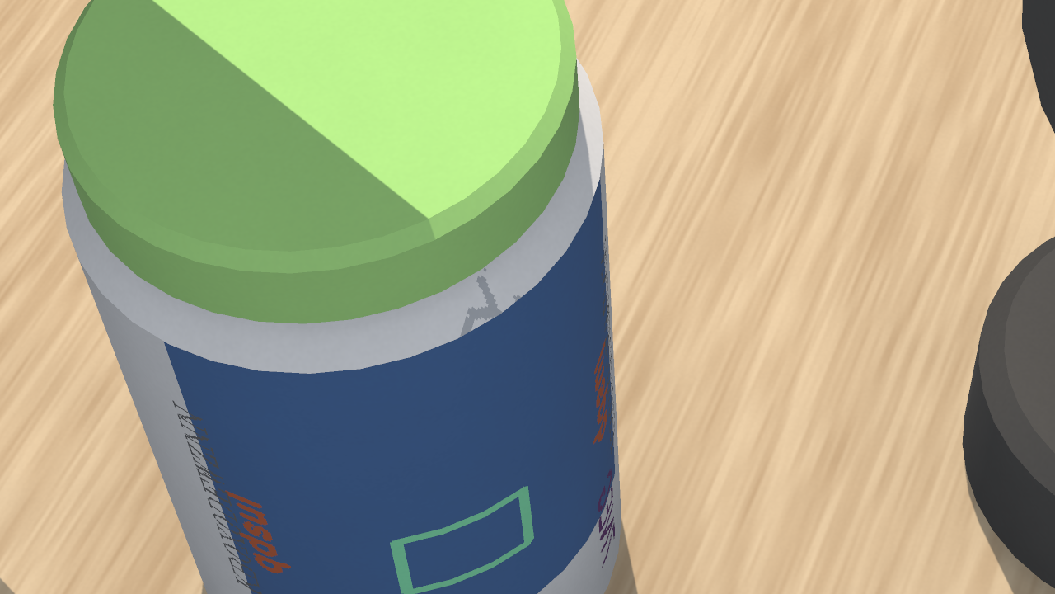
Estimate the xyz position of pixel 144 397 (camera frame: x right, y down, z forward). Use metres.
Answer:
(-0.057, 0.015, 0.304)

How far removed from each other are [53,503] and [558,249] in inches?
6.17

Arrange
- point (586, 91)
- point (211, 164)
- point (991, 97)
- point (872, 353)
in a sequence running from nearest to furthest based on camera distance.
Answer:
point (211, 164), point (586, 91), point (872, 353), point (991, 97)

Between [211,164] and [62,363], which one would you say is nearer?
[211,164]

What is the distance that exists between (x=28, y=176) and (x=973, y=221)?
0.204 metres

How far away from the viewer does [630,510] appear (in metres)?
0.390

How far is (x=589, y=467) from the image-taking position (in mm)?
335

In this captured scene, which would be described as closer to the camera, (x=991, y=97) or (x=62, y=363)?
(x=62, y=363)

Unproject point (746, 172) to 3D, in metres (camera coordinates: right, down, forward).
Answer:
(0.047, -0.027, 0.438)

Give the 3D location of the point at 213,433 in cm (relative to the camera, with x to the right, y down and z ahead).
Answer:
(-4.5, 2.0, 29.5)

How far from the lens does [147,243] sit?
0.878 feet

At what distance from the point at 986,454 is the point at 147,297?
163 millimetres

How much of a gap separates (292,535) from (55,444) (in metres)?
0.111

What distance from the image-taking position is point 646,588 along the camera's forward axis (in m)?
0.380

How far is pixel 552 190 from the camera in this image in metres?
0.281

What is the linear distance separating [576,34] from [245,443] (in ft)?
0.645

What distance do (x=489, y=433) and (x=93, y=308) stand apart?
0.506 feet

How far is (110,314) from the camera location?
28.9 centimetres

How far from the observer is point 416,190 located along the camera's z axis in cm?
26.7

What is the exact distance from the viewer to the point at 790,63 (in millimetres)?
456

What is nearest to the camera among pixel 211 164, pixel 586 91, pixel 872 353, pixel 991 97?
pixel 211 164

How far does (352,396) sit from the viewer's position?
11.03 inches
